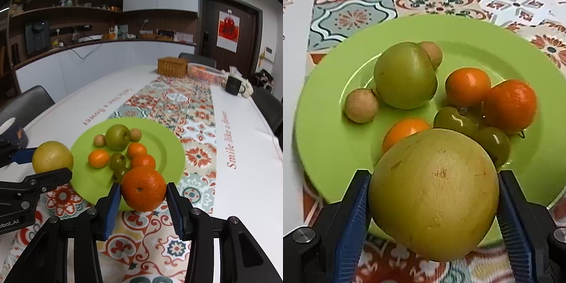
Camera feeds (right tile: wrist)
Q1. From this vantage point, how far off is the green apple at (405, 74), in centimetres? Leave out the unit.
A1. 21

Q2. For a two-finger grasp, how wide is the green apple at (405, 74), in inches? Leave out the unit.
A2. 2

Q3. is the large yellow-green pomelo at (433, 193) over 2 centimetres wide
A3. yes

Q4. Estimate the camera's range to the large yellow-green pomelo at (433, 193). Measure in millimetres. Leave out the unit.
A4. 89

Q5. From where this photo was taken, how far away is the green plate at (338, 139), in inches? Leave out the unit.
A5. 8

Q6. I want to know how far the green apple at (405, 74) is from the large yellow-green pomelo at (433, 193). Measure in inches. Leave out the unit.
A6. 5

